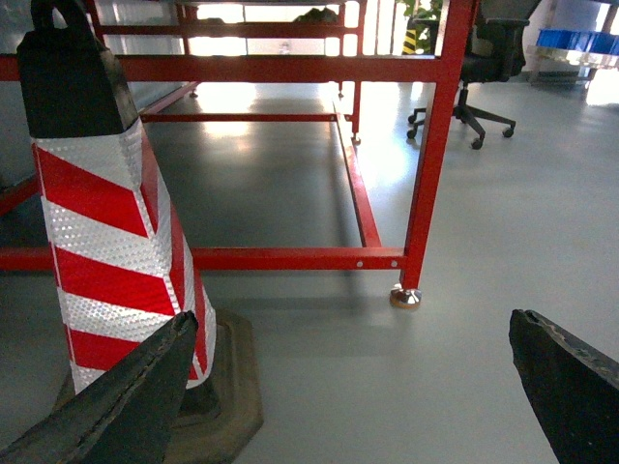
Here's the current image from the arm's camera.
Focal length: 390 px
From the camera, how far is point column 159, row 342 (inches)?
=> 3.2 in
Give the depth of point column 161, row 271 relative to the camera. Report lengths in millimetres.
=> 550 mm
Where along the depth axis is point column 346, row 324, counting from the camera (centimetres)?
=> 91.8 cm
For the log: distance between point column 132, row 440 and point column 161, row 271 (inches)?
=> 20.3 in
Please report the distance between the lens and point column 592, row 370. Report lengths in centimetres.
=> 7.7 cm
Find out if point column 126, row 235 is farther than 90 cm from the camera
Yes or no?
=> No
